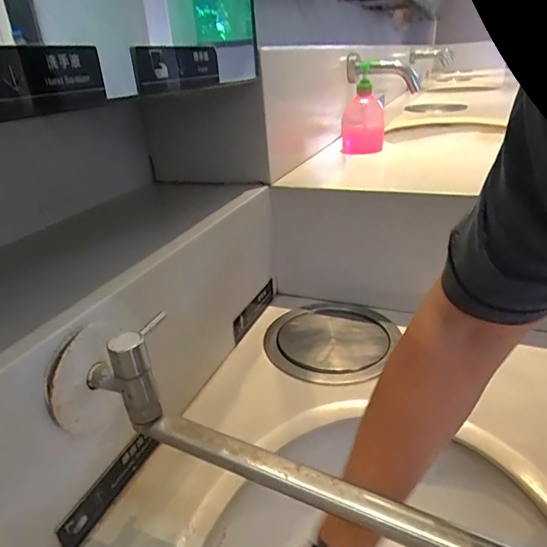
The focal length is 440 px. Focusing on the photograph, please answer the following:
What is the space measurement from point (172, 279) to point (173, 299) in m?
0.028

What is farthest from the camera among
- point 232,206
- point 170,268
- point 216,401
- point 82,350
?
point 232,206

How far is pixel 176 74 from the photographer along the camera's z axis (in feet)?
1.478

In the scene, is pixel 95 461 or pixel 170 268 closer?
pixel 95 461

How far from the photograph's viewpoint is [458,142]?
1230mm

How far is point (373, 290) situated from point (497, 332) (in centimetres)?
39.4

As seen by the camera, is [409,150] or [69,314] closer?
[69,314]

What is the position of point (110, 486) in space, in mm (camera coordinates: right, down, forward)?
(-157, 205, 423)

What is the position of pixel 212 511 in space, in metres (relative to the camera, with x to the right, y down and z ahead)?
(-0.059, 0.228, 0.421)

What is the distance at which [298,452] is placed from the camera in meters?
0.507

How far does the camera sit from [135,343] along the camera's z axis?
0.340 meters

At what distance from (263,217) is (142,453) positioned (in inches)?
14.08

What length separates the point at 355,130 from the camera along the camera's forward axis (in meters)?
0.887

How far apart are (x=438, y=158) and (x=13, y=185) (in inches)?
43.04

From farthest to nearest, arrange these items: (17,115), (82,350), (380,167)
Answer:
1. (380,167)
2. (82,350)
3. (17,115)

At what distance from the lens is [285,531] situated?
0.475 m

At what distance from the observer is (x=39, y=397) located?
0.338m

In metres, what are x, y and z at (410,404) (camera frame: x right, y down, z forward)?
(0.113, 0.108, 0.363)

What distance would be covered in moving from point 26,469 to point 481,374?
36.3 cm

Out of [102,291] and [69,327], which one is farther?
[102,291]

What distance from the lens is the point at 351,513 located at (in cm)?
30.4

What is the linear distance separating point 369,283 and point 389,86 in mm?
1191

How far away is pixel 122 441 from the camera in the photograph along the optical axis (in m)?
0.432
